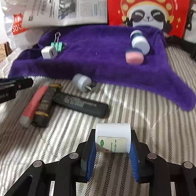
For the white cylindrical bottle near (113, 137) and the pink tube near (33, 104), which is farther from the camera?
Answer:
That would be the pink tube.
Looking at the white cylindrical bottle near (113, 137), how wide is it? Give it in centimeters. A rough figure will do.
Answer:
Somewhere near 3 cm.
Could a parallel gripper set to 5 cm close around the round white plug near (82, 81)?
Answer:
yes
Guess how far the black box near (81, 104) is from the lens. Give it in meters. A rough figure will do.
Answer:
The depth is 0.15 m.
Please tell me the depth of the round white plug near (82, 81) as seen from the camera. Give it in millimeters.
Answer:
About 164 mm.
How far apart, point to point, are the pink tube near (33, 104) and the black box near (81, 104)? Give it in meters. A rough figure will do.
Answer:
roughly 0.08 m
